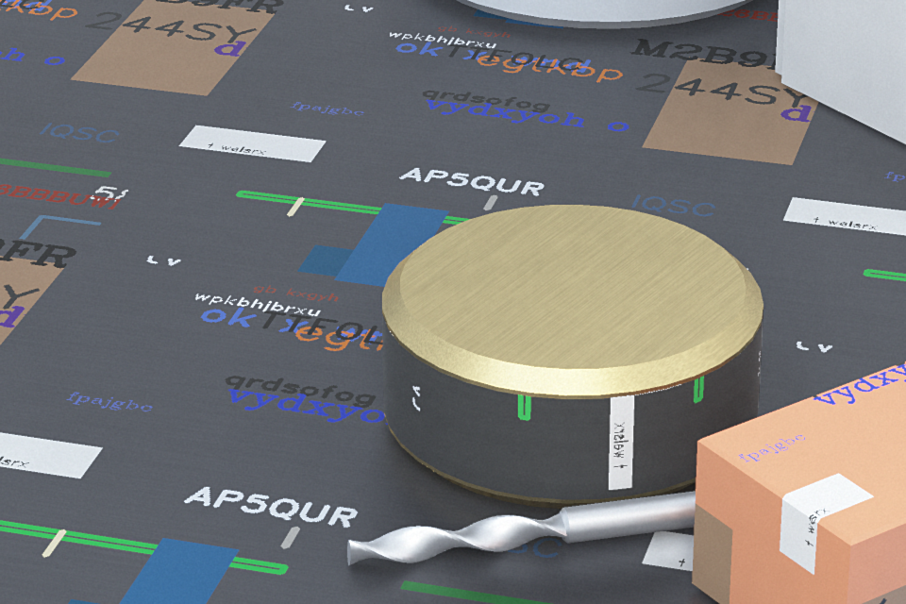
<question>I want to know how far the can located at (568, 353) is from the camera.
A: 15 cm B: 32 cm C: 66 cm</question>
<answer>C: 66 cm</answer>
<question>Does the spot at (862, 106) or the spot at (845, 373) sit farther from the camera?
A: the spot at (845, 373) B: the spot at (862, 106)</question>
<answer>B: the spot at (862, 106)</answer>
<question>How far from the camera would you say the spot at (850, 171) is?
A: 82 cm B: 38 cm</question>
<answer>A: 82 cm</answer>
<question>Need depth of the spot at (881, 474) from the camera.
A: 123 cm B: 491 cm C: 246 cm D: 62 cm</question>
<answer>D: 62 cm</answer>
<question>the depth at the spot at (780, 464)?
A: 39 cm B: 62 cm</question>
<answer>B: 62 cm</answer>
<question>Can you tell how far the spot at (535, 550) is from the camera?
A: 40 cm B: 66 cm C: 14 cm D: 24 cm</question>
<answer>B: 66 cm</answer>
<question>Depth of the spot at (729, 496) from the viewer?
A: 130 cm B: 63 cm C: 270 cm D: 560 cm</question>
<answer>B: 63 cm</answer>
